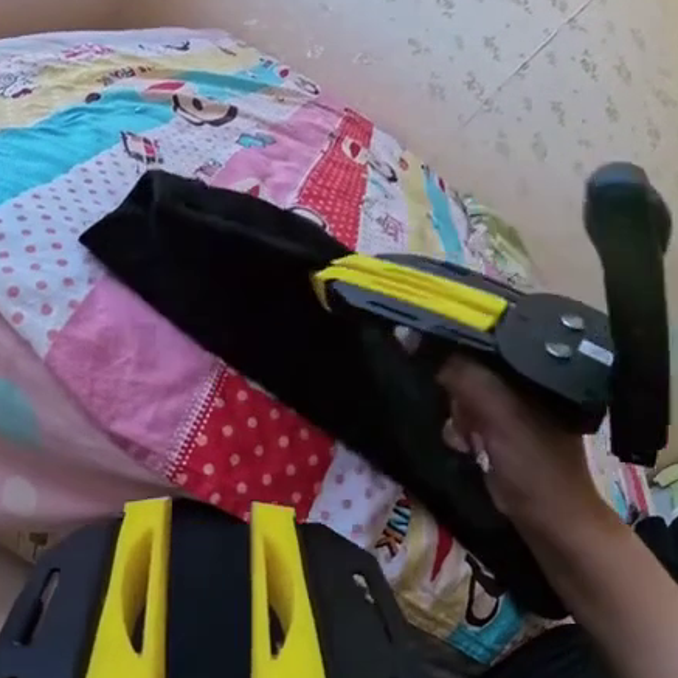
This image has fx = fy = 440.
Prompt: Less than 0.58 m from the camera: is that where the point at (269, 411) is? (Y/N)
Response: Y.

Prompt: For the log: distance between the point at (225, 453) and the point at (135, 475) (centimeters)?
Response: 8.0 cm.

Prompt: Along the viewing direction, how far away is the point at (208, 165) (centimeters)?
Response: 68.6 cm.

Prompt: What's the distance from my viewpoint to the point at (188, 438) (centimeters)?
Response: 33.8 cm.

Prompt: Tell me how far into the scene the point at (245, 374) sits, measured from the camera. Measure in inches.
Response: 15.2 in.

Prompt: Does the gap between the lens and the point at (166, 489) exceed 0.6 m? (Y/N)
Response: N.

